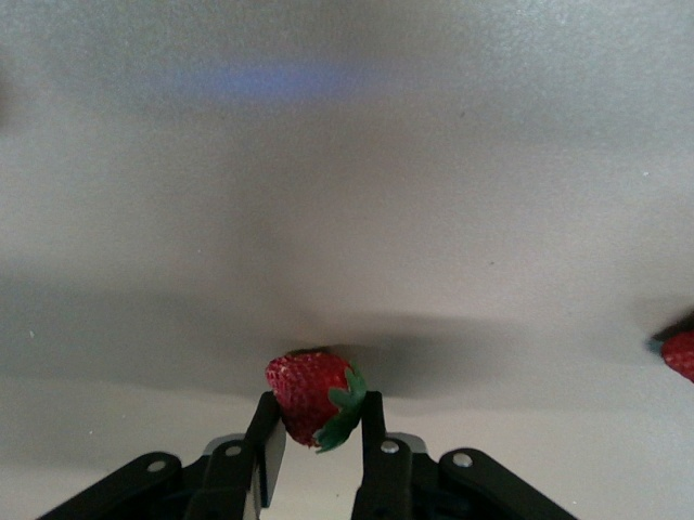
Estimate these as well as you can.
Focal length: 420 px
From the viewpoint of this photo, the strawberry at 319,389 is 14 centimetres away.
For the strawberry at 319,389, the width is 3 centimetres.
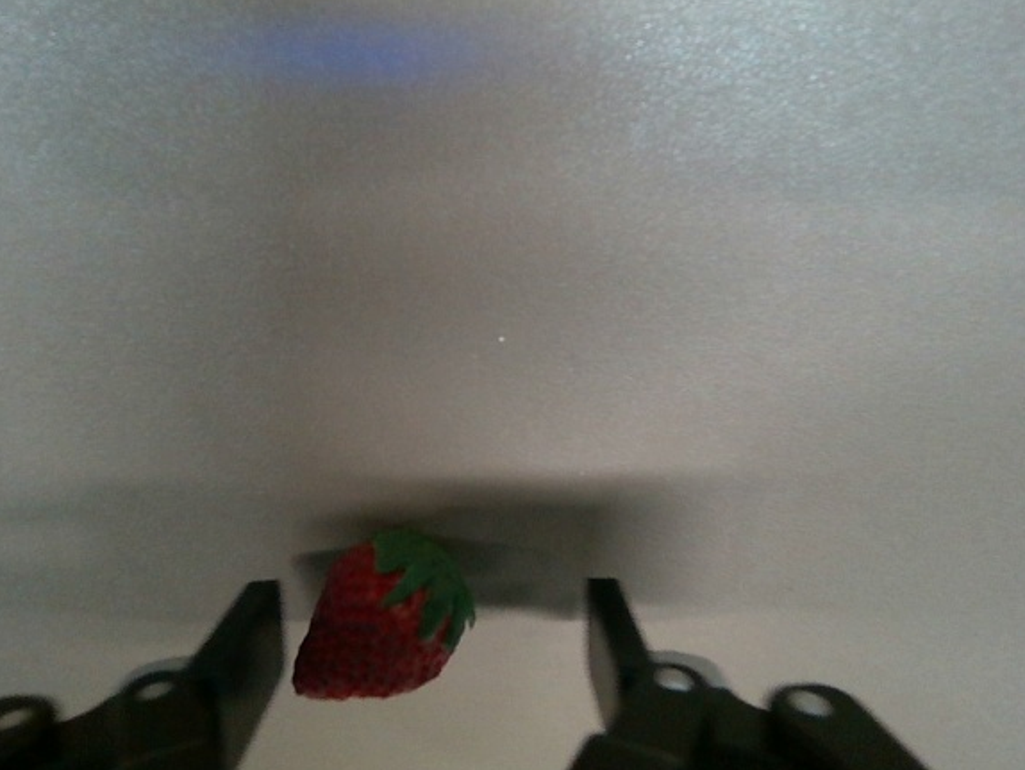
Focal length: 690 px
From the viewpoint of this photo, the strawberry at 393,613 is 14 centimetres away.
